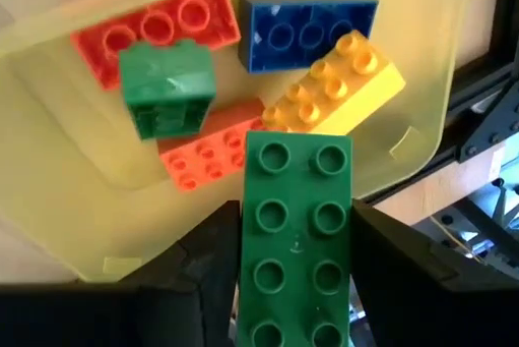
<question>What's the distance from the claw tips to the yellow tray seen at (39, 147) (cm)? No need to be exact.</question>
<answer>Approximately 14 cm</answer>
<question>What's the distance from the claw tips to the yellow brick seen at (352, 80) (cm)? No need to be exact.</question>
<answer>Approximately 8 cm</answer>
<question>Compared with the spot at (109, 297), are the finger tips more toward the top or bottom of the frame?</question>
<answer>Top</answer>
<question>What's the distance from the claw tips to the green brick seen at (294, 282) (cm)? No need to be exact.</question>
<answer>Approximately 2 cm</answer>
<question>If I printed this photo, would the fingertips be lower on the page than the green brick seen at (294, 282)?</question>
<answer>No</answer>
